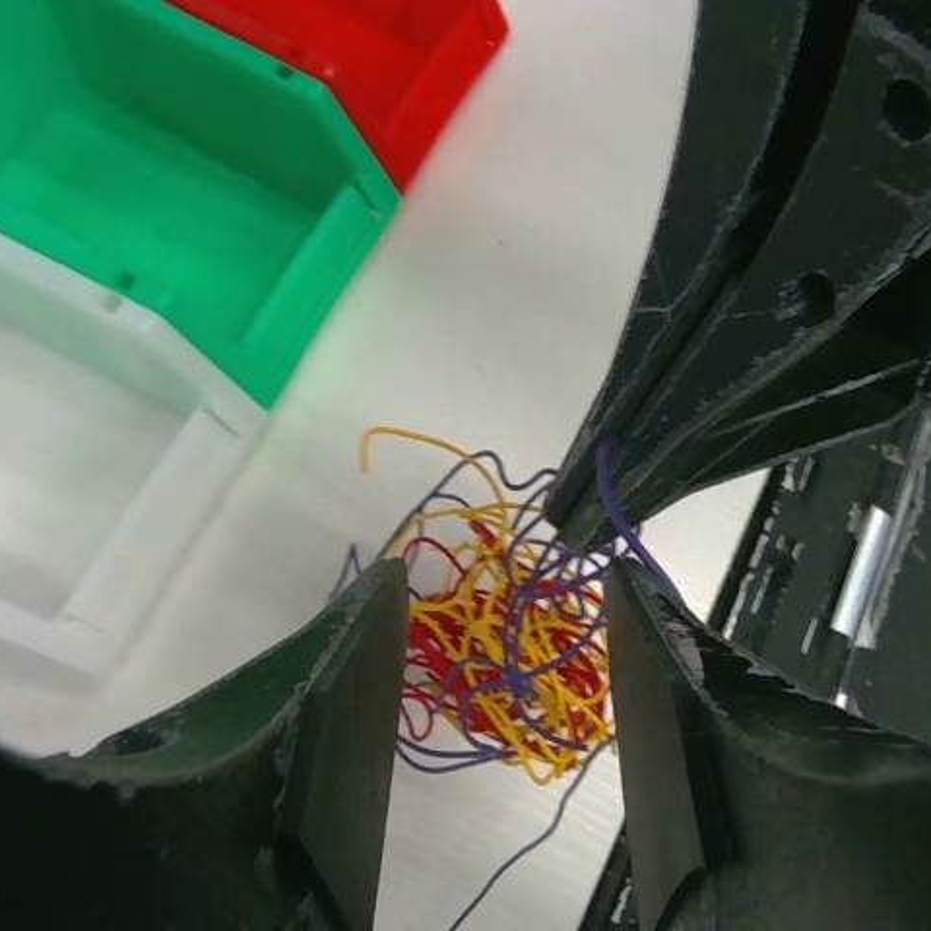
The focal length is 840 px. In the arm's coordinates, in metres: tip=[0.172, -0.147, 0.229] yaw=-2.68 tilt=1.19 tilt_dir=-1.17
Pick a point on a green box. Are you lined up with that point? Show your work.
Green box: pixel (82, 117)
Where the gripper would land if lowered straight down: (433, 667)
Error right in the picture ~ -0.174 m
Error up in the picture ~ 0.255 m
Picture right, in the arm's axes = (cos(yaw), sin(yaw)) = (cos(-2.68), sin(-2.68)) = (-0.895, -0.445)
Picture up, in the arm's axes = (-sin(yaw), cos(yaw)) = (0.445, -0.895)
Move = error right * picture right + error up * picture up = -0.174 * (-0.895, -0.445) + 0.255 * (0.445, -0.895) = (0.269, -0.151) m
Goal = tip + move = (0.172, -0.147) + (0.269, -0.151) = (0.441, -0.298) m
Length of the move = sqrt(0.269**2 + (-0.151)**2) = 0.308 m
Lined up (within 0.02 m)? 0.308 >= 0.02, so no
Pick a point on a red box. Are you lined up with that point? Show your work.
Red box: pixel (396, 53)
Where the gripper would land if lowered straight down: (433, 667)
Error right in the picture ~ -0.026 m
Error up in the picture ~ 0.318 m
Picture right, in the arm's axes = (cos(yaw), sin(yaw)) = (cos(-2.68), sin(-2.68)) = (-0.895, -0.445)
Picture up, in the arm's axes = (-sin(yaw), cos(yaw)) = (0.445, -0.895)
Move = error right * picture right + error up * picture up = -0.026 * (-0.895, -0.445) + 0.318 * (0.445, -0.895) = (0.165, -0.273) m
Goal = tip + move = (0.172, -0.147) + (0.165, -0.273) = (0.337, -0.420) m
Length of the move = sqrt(0.165**2 + (-0.273)**2) = 0.319 m
Lined up (within 0.02 m)? 0.319 >= 0.02, so no
